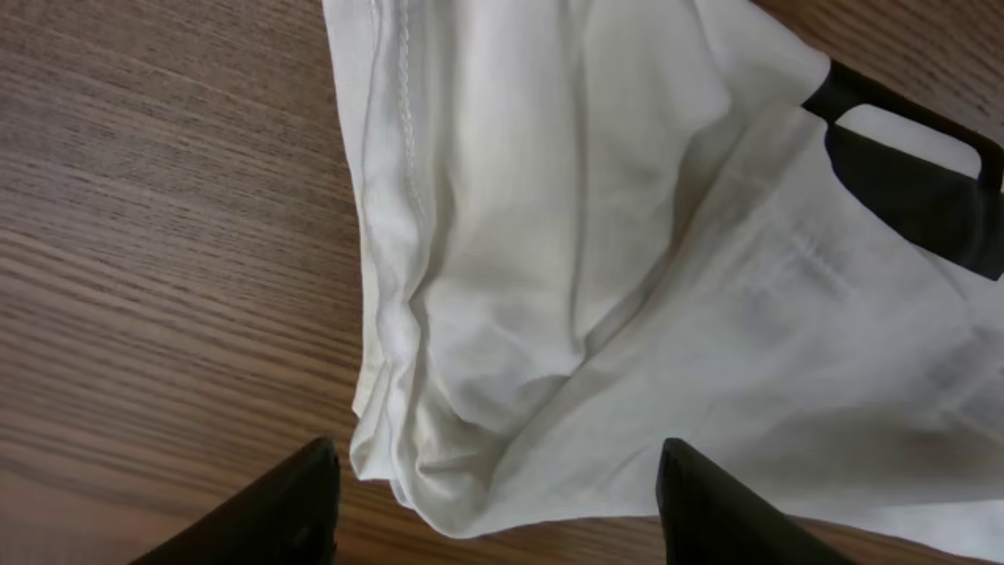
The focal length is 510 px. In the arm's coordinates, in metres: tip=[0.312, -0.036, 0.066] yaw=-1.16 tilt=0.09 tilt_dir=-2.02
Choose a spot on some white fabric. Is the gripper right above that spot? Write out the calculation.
White fabric: pixel (639, 284)
Where the gripper would land: (487, 296)
Gap right in the picture ≈ 0.047 m
Gap up in the picture ≈ -0.001 m
Picture right, in the arm's axes = (cos(yaw), sin(yaw)) = (cos(-1.16), sin(-1.16)) = (0.399, -0.917)
Picture up, in the arm's axes = (-sin(yaw), cos(yaw)) = (0.917, 0.399)
Move = gap right × picture right + gap up × picture up = 0.047 × (0.399, -0.917) + (-0.001) × (0.917, 0.399) = (0.018, -0.043) m
Goal = tip + move = (0.312, -0.036) + (0.018, -0.043) = (0.330, -0.079) m
Distance to move = √(0.018² + (-0.043)²) = 0.047 m
Lined up (within 0.02 m)? 0.047 ≥ 0.02, so no
